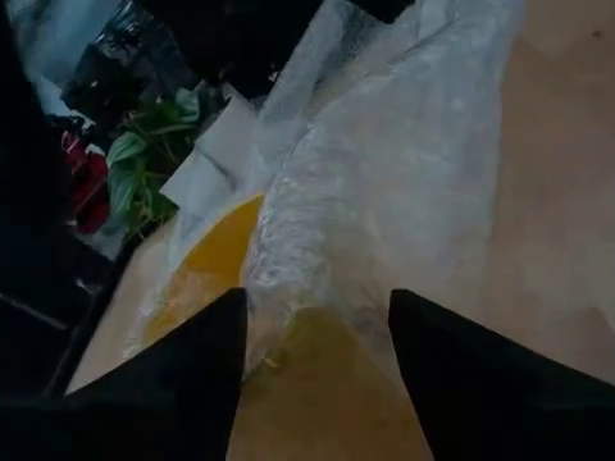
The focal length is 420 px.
**Question:** Estimate depth: the spot at x=572, y=354.
a) 14 cm
b) 8 cm
**Answer:** a

**Question:** Could you check if the spot at x=163, y=123 is closer to the camera than 30 cm?
a) No
b) Yes
**Answer:** a

**Question:** Taking 10 cm as the threshold, is the spot at x=600, y=146 beyond it from the camera?
a) No
b) Yes
**Answer:** b

